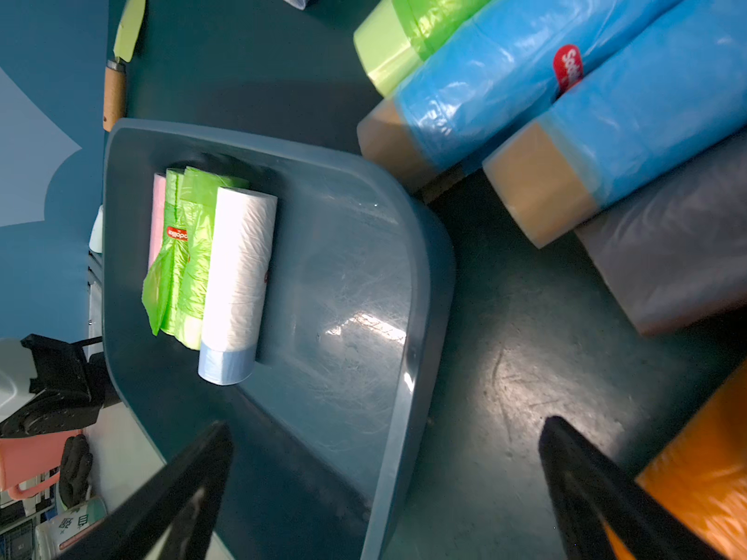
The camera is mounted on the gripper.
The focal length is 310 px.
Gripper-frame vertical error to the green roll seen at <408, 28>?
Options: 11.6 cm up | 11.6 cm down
11.6 cm up
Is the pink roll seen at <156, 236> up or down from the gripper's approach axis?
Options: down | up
down
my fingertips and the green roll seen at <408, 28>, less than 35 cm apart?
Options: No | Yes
Yes
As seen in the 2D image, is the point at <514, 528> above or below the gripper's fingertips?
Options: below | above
below
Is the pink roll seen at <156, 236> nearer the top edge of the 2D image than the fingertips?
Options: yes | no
yes
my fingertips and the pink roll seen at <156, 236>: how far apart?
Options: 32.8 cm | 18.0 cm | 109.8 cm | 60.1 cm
32.8 cm
